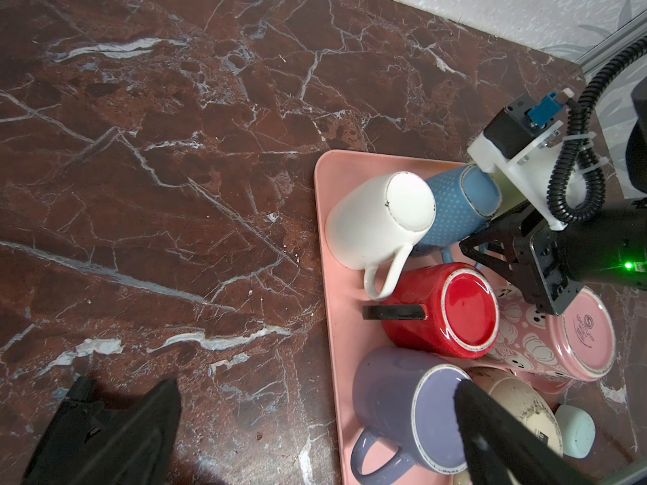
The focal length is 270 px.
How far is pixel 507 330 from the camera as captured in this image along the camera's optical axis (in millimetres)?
280

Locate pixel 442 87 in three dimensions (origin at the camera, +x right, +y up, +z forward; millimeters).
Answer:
(194, 237, 447)

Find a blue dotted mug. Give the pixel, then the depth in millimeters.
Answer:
(458, 205), 264 millimeters

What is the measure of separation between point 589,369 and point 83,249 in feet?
1.486

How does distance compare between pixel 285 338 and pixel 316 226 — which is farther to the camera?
pixel 316 226

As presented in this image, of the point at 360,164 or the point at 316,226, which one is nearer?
the point at 316,226

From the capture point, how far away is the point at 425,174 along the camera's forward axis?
0.388m

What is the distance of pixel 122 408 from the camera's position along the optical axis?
0.219 meters

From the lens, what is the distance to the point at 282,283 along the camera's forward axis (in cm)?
28.7

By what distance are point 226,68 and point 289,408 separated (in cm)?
35.7

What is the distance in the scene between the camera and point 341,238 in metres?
0.282

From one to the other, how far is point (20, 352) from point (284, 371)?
0.683 ft

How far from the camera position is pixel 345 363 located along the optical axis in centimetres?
28.8

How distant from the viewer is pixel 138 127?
271 mm

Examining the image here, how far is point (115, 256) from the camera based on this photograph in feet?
0.790

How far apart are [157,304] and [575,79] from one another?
2.921 ft

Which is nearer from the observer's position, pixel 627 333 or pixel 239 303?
pixel 239 303

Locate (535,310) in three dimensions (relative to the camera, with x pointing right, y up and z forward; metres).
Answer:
(0.201, -0.060, 0.262)
